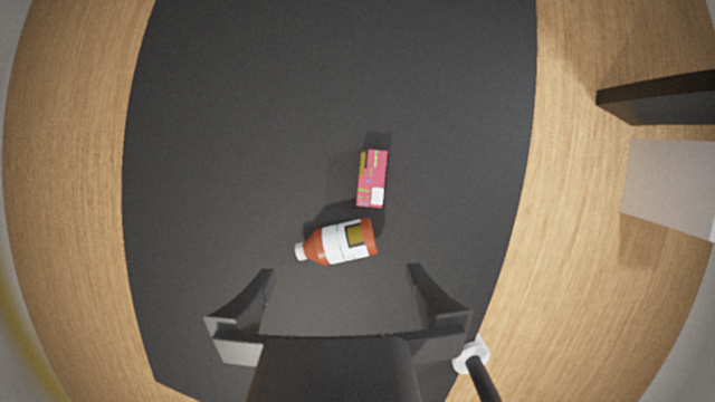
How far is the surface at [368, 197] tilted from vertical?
90 deg.
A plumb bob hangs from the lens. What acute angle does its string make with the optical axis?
10 deg.
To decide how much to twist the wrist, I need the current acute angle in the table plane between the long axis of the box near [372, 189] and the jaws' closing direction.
83 deg.
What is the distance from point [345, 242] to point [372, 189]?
9.8 centimeters.
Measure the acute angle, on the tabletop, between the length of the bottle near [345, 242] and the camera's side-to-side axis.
14 deg.
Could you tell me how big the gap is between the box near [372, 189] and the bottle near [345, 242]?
1.9 centimeters.
